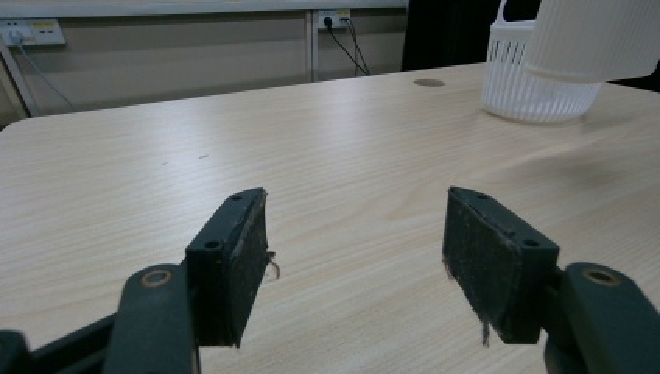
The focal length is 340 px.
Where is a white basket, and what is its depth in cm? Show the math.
Location: (525, 97)
Edge pixels: (489, 51), (578, 115)
Size in pixels = √((578 − 489)² + (115 − 51)²) = 110 px
Physical size ≈ 12.0 cm
Depth = focal length × physical size / size in pixels = 340 × 12.0 / 110 = 37.1 cm
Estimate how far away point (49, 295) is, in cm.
16.7
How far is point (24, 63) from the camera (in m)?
1.177
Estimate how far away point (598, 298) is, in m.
0.057
